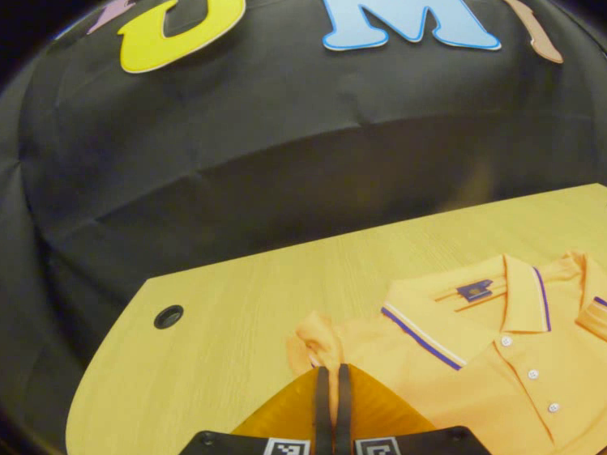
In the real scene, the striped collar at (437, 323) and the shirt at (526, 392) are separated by 0.110 m, point to point.
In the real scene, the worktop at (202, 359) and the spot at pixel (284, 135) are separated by 0.400 m, point to point.
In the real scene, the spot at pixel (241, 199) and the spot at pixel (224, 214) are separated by 0.049 m, point to point.
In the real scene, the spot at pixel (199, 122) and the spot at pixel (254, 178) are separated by 0.168 m, point to point.
